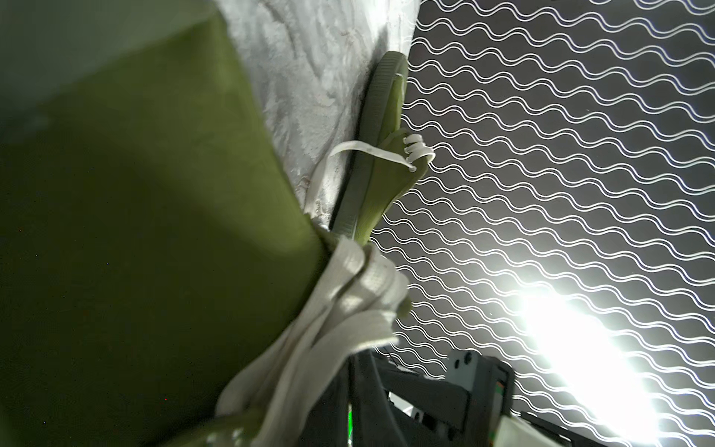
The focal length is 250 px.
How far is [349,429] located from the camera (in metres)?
0.07

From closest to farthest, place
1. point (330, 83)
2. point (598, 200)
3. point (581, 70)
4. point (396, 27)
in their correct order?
point (330, 83), point (396, 27), point (581, 70), point (598, 200)

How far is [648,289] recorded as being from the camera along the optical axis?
56.2 centimetres

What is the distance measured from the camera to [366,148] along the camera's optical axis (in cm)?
26.2

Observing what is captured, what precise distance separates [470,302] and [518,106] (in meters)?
0.47

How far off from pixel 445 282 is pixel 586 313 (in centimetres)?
32.7

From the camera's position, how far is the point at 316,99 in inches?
7.61

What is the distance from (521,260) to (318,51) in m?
0.67

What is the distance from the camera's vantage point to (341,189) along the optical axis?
327mm

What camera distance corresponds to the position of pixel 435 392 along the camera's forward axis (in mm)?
181

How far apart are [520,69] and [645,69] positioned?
0.22 m

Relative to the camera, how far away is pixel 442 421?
17.2cm

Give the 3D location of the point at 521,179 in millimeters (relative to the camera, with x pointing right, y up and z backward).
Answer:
(398, 72, -589)

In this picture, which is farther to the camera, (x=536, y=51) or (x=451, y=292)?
(x=451, y=292)

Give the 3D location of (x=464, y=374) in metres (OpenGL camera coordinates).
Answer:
(0.083, -0.113, -0.185)

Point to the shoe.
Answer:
(136,231)

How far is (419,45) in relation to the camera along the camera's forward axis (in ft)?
1.94

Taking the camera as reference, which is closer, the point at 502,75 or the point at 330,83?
the point at 330,83
